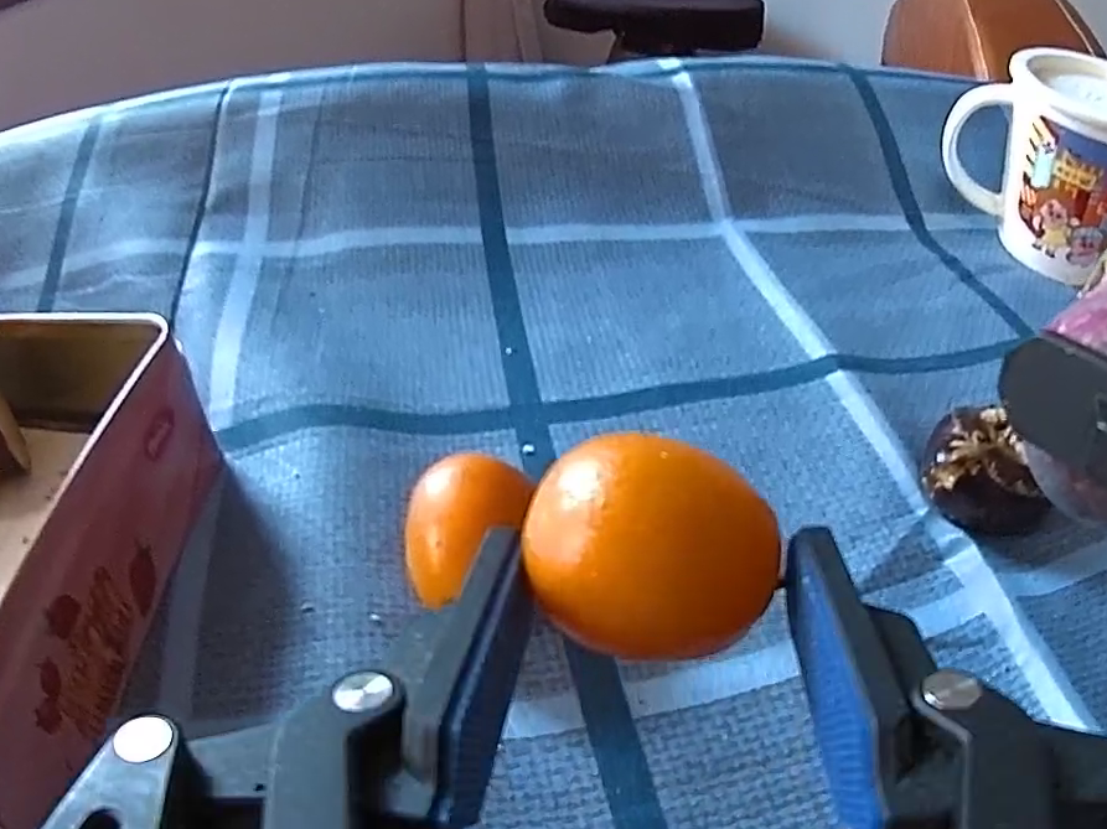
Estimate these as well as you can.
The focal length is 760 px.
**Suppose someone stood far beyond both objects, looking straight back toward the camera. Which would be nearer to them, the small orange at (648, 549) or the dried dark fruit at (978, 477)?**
the dried dark fruit

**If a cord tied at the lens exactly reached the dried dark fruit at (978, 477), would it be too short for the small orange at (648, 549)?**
no

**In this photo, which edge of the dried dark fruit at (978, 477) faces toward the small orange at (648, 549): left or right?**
left

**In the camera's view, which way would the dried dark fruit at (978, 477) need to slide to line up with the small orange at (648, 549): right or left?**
left

